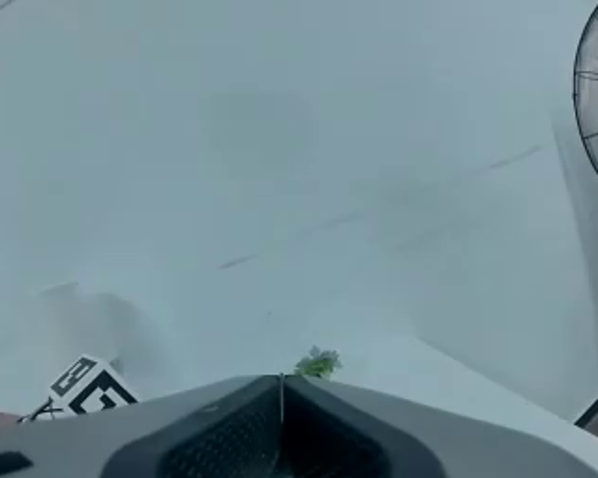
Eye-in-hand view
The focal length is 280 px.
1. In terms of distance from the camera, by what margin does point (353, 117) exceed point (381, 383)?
roughly 5.5 inches
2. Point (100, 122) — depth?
roughly 22.7 inches
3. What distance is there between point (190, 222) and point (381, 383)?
roughly 20.3 inches
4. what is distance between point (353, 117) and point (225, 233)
roughly 16.0 inches
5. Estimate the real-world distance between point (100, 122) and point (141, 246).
roughly 13.1 inches
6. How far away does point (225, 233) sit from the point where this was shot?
roughly 23.5 inches
